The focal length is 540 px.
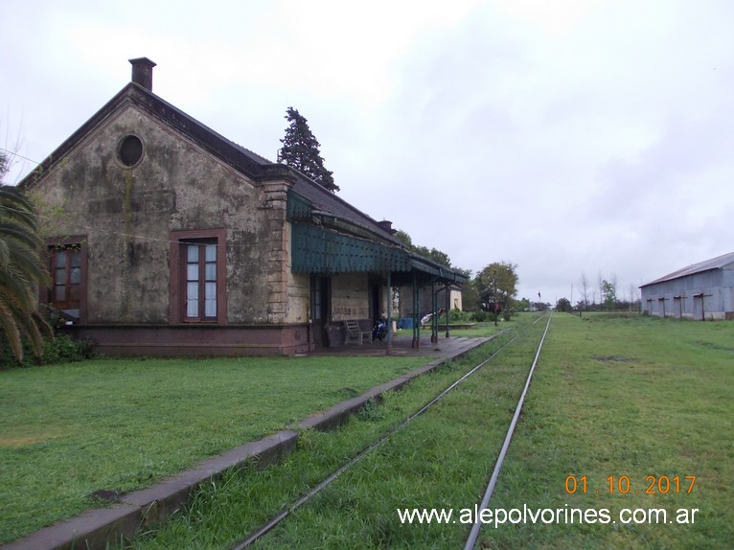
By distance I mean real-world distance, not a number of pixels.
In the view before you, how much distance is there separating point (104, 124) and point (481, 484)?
16.0m

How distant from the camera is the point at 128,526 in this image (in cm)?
364

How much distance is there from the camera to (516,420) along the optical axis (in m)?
7.26

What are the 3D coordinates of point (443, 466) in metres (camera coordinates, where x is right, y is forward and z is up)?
(0.73, 5.20, -1.84)

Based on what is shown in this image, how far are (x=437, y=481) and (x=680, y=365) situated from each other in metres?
11.1

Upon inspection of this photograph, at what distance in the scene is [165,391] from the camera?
29.1ft

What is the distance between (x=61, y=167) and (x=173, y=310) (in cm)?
596

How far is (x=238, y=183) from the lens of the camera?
15.0 meters

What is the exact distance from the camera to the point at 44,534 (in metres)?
3.30

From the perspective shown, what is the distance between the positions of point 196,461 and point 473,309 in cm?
6405

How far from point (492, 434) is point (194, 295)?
1095cm

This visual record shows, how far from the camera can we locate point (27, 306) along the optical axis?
33.2 feet

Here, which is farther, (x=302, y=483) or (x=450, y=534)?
(x=302, y=483)

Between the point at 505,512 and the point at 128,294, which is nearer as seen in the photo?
the point at 505,512

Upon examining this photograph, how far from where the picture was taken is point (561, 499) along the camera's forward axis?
14.6 ft

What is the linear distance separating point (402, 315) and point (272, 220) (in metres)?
37.1

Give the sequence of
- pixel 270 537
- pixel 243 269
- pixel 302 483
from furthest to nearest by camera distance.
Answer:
pixel 243 269, pixel 302 483, pixel 270 537

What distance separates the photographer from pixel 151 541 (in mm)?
3609

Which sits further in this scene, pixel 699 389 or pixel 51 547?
pixel 699 389

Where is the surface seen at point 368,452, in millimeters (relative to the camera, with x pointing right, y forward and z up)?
(15, 5648, -1856)

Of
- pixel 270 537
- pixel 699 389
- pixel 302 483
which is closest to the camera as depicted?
pixel 270 537

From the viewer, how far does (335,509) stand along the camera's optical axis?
168 inches

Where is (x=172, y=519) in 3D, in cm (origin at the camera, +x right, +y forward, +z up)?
(-142, 397, -179)
